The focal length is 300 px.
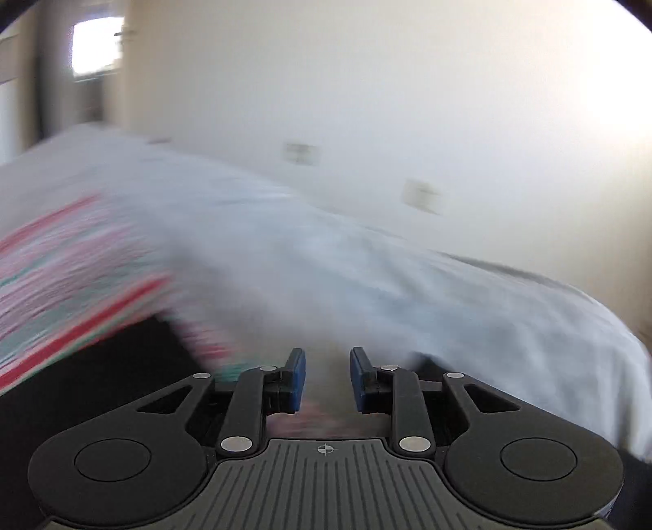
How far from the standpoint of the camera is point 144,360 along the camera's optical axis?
0.590 feet

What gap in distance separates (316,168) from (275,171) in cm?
19.9

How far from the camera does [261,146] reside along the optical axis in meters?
1.112

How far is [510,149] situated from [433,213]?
1.030 ft

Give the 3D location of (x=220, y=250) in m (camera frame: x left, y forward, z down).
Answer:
(0.104, 0.285, -0.030)

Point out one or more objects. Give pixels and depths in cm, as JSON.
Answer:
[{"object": "pale wall", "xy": [366, 82], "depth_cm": 77.0}]

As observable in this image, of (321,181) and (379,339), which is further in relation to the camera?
(321,181)

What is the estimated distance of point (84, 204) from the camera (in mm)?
355

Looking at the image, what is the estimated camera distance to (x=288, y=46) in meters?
0.820

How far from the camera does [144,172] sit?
0.440 meters

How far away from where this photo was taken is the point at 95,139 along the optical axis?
64.7 cm

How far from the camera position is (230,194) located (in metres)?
0.378

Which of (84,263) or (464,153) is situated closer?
(84,263)

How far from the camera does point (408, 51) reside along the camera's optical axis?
65.4 cm

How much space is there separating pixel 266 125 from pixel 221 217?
89.3cm

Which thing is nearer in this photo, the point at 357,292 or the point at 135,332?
the point at 135,332

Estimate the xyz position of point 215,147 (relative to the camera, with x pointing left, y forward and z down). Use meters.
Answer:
(0.514, 1.243, -0.616)

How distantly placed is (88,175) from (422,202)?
34.99 inches
